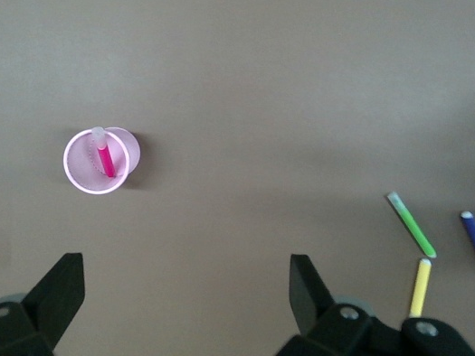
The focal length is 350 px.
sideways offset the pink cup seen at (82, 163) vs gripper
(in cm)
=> From here, 17.9 cm to the left.
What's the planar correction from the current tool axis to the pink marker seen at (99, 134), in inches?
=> Shift 5.3 in to the left and 1.9 in up.
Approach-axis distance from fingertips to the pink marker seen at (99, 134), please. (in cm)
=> It's 29.8 cm.
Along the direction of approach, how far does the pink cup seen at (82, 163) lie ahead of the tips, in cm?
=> About 36.0 cm.
